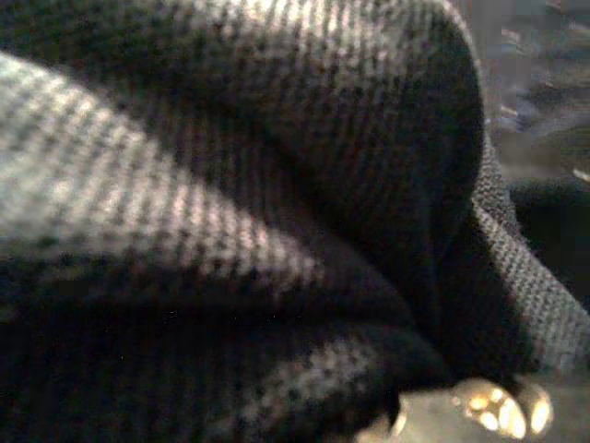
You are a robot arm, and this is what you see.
camera-to-point at [375, 416] distance - 6 centimeters
the point at [489, 246] camera range - 7 centimeters
viewer distance to the point at [378, 426] - 6 centimeters
